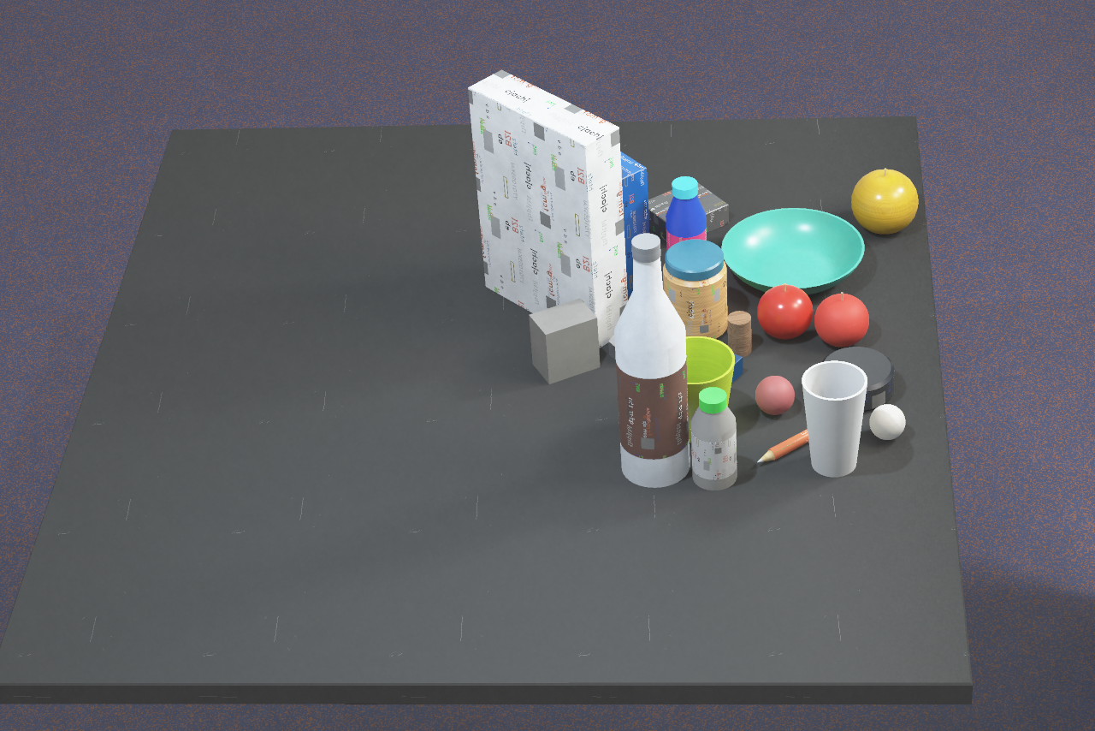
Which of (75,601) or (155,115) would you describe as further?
(155,115)

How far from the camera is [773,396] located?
9.559 ft

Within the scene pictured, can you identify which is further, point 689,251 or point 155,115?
point 155,115

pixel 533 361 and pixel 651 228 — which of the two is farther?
pixel 651 228

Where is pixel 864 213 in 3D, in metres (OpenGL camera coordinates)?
(0.389, 0.186, -3.184)

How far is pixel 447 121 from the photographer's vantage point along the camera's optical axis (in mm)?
5187

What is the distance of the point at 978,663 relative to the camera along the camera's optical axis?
12.661ft

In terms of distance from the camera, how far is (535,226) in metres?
3.039

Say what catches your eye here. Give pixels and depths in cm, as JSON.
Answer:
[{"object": "bowl", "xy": [793, 249], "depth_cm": 319.7}, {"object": "ball", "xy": [774, 395], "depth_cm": 291.4}]

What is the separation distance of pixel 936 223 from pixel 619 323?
7.031 ft

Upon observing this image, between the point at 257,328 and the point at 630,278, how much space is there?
456 mm

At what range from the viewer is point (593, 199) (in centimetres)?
294.1

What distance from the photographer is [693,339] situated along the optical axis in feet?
9.561

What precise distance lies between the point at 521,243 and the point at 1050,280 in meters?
1.809

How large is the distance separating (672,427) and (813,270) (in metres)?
0.436

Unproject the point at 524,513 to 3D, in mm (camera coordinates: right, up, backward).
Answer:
(-25, -161, -2831)

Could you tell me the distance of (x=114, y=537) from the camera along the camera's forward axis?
2838mm

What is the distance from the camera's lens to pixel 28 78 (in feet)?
17.795
